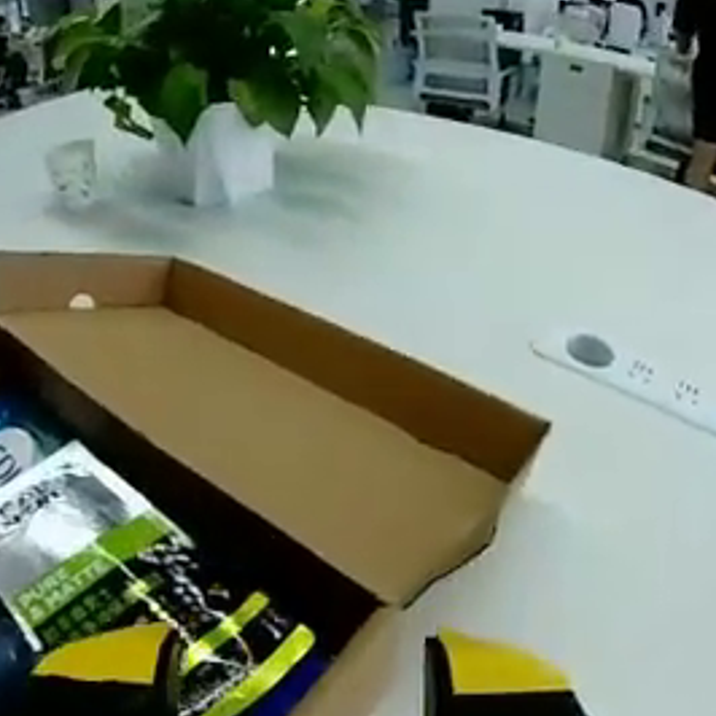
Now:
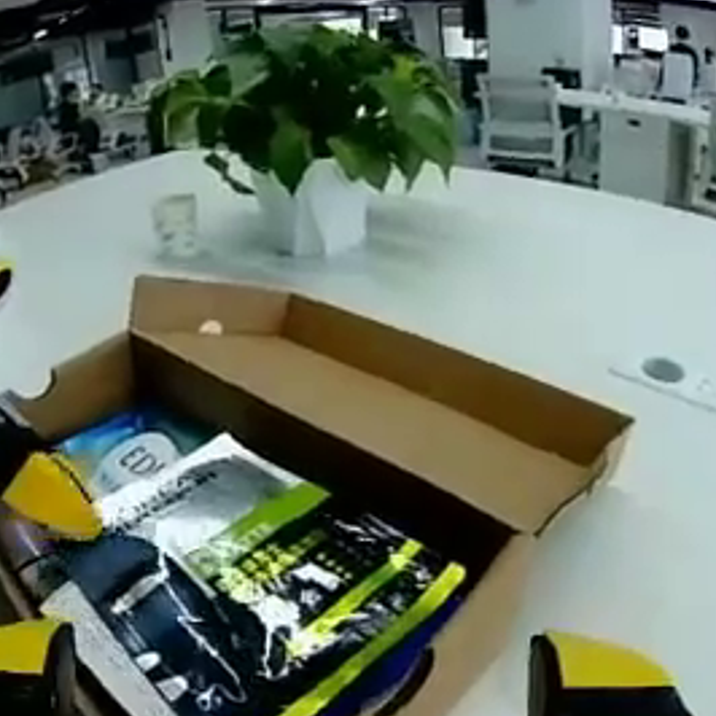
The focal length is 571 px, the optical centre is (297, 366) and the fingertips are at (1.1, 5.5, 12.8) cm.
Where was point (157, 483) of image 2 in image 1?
[0, 501]
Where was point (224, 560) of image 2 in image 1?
[53, 604]
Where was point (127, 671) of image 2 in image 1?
out of view
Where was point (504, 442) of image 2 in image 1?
[403, 446]
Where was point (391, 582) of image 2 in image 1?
[233, 642]
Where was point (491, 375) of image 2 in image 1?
[390, 366]
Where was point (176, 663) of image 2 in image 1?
out of view
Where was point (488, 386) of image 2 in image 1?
[387, 379]
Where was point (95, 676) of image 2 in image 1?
out of view
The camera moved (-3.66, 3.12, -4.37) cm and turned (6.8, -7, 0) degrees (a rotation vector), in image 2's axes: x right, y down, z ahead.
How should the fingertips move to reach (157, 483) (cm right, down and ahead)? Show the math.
In image 1: (0, 501)
Lens distortion: too large to triangulate
Depth by eye ≈ 28.4 cm
Right of the camera ≈ -7.2 cm
Down from the camera ≈ 6.0 cm
Offset = (right, down, depth) − fingertips = (-7.2, 6.0, 28.4) − (1.1, 5.5, 12.8) = (-8.3, 0.5, 15.6) cm
Between the fingers? no
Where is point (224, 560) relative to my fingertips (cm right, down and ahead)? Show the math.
In image 1: (53, 604)
Lens distortion: too large to triangulate
Depth by eye ≈ 23.0 cm
Right of the camera ≈ -3.1 cm
Down from the camera ≈ 8.2 cm
Offset = (right, down, depth) − fingertips = (-3.1, 8.2, 23.0) − (1.1, 5.5, 12.8) = (-4.2, 2.7, 10.2) cm
Between the fingers? no
